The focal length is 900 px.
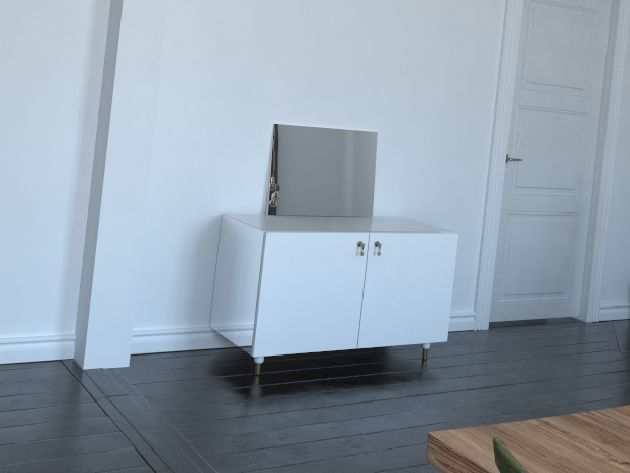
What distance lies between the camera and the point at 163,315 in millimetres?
4918

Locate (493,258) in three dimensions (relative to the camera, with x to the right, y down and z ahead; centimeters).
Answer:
(118, 15, 594)

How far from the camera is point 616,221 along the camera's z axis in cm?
651

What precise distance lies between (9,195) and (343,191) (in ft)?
5.98

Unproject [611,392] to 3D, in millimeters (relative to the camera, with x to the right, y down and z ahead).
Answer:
(1593, 836, 4915)

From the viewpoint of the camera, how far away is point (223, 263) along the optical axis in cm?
492

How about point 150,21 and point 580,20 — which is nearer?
point 150,21

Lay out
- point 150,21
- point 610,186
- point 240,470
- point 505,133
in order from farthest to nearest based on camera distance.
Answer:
point 610,186
point 505,133
point 150,21
point 240,470

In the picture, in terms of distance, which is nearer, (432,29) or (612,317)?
(432,29)

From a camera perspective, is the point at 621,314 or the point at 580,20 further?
the point at 621,314

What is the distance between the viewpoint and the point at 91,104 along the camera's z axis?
4505 mm

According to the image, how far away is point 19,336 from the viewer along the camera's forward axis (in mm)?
4575

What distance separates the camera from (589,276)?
6.46 m

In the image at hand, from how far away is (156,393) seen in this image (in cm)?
432

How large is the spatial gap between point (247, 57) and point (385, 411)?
6.46 feet

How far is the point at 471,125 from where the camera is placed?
18.7ft

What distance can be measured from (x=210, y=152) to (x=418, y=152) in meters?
1.37

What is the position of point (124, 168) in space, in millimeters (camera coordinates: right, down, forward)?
(-922, -336, 4444)

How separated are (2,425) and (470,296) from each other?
3.10 metres

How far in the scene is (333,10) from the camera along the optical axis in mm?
5053

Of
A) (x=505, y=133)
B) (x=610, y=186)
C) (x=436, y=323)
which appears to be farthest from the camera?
(x=610, y=186)

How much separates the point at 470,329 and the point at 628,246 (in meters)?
1.56

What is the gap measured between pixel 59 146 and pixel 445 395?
7.43ft
